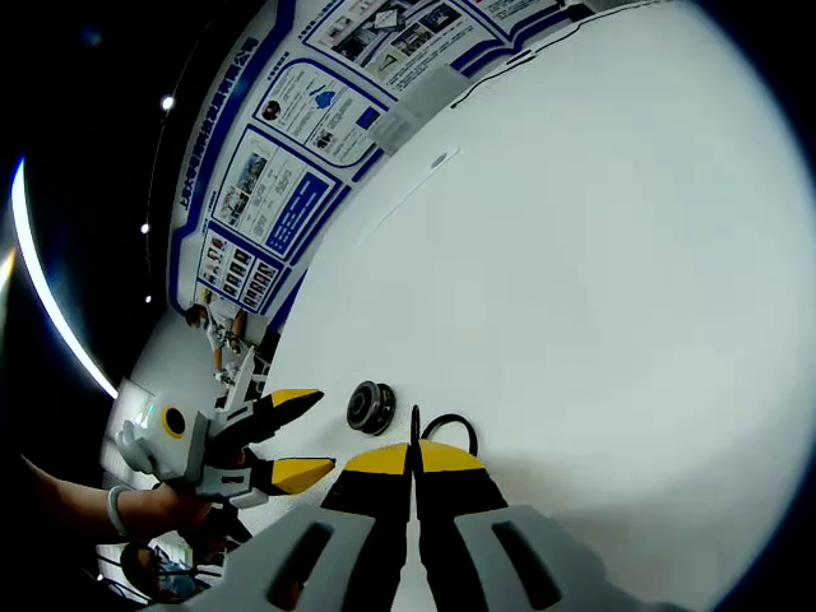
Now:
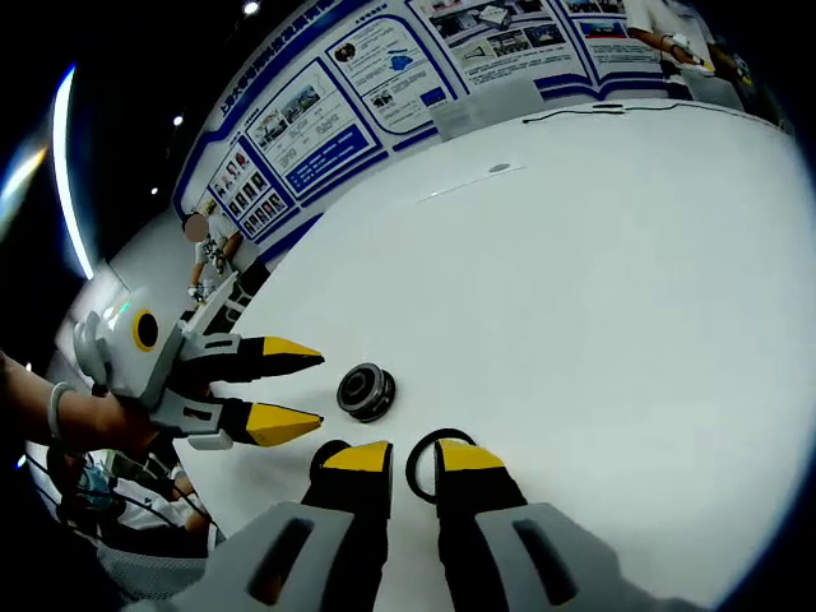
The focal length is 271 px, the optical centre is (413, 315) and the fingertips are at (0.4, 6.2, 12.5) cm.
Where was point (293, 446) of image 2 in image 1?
[318, 488]
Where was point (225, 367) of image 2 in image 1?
[247, 430]
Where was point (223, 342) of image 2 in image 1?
[241, 410]
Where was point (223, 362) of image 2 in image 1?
[245, 426]
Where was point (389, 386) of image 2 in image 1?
[387, 396]
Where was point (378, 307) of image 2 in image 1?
[367, 331]
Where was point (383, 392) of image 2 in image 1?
[382, 402]
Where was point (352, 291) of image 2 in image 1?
[344, 325]
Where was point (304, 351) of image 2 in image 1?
[304, 392]
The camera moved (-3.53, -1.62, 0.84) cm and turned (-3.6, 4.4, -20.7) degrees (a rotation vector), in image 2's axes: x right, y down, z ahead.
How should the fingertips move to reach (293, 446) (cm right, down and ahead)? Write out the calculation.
In image 1: (318, 488)
Lens distortion: too large to triangulate
Depth by eye ≈ 20.5 cm
Right of the camera ≈ -10.6 cm
Down from the camera ≈ 11.7 cm
From the fingertips = (right, down, depth) − fingertips = (-10.6, 11.7, 20.5) − (0.4, 6.2, 12.5) = (-11.0, 5.5, 8.0) cm
Is that point where the fingertips would close? no
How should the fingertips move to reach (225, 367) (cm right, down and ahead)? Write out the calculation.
In image 1: (247, 430)
Lens distortion: too large to triangulate
Depth by eye ≈ 17.2 cm
Right of the camera ≈ -14.7 cm
Down from the camera ≈ 4.1 cm
From the fingertips = (right, down, depth) − fingertips = (-14.7, 4.1, 17.2) − (0.4, 6.2, 12.5) = (-15.1, -2.1, 4.7) cm
Is that point where the fingertips would close? no
